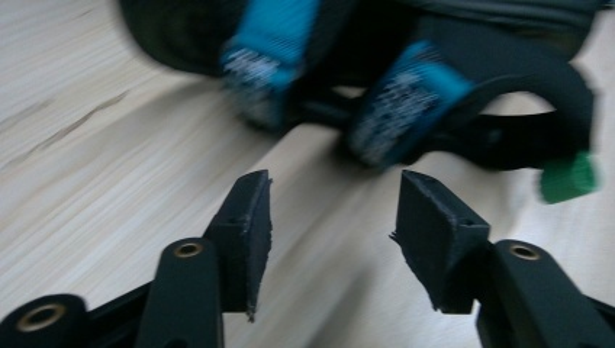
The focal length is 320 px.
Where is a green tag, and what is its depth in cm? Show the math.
Pixel: (569, 179)
Edge pixels: (562, 160), (574, 197)
Size in pixels = sqrt((574 - 562)**2 + (197 - 160)**2) = 39 px
Actual size ~ 1.6 cm
Depth = focal length * actual size / size in pixels = 320 * 1.6 / 39 = 13.1 cm
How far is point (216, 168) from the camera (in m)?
0.149
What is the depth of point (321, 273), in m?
0.127
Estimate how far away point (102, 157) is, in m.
0.149
